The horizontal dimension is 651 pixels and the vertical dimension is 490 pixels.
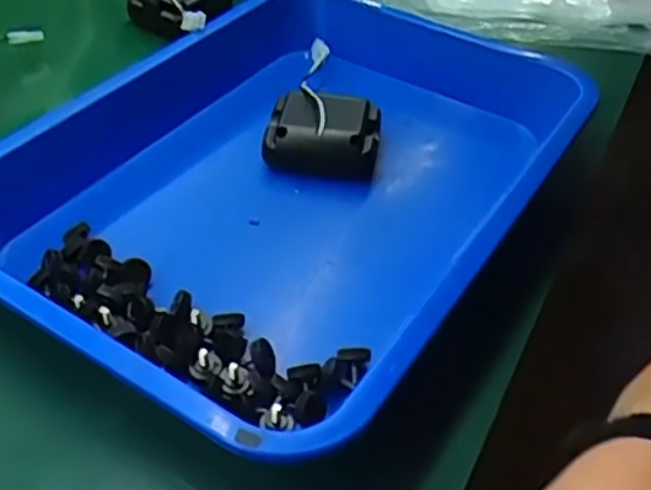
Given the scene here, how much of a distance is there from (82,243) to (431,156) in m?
0.233

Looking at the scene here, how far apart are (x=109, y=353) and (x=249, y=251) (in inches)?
5.12

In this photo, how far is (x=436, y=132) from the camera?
20.69 inches

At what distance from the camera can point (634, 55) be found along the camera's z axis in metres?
0.633

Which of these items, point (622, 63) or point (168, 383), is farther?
point (622, 63)

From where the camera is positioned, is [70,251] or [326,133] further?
[326,133]

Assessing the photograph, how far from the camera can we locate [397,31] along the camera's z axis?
558mm

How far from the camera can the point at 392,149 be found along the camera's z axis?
50.4cm

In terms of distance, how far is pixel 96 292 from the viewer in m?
0.378

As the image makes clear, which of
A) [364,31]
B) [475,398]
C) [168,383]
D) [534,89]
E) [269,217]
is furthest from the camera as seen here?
[364,31]

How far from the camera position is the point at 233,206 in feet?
1.456

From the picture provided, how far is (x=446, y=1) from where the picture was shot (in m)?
0.668

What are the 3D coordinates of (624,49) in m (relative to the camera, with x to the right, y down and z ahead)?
(0.257, -0.168, 0.635)

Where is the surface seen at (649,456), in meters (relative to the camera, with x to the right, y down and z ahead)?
(0.101, 0.066, 0.231)

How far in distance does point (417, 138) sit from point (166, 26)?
23.8 cm

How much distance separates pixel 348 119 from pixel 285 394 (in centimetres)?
19.8

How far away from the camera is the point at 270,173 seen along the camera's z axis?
1.542 ft

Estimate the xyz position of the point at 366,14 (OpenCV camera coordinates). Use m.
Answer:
(0.031, -0.176, 0.563)

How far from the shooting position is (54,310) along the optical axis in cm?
32.9

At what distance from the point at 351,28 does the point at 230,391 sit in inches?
13.12

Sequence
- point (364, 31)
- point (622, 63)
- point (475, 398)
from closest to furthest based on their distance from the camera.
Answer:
point (475, 398), point (364, 31), point (622, 63)

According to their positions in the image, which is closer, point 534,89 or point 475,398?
point 475,398

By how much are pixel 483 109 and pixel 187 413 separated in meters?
0.341
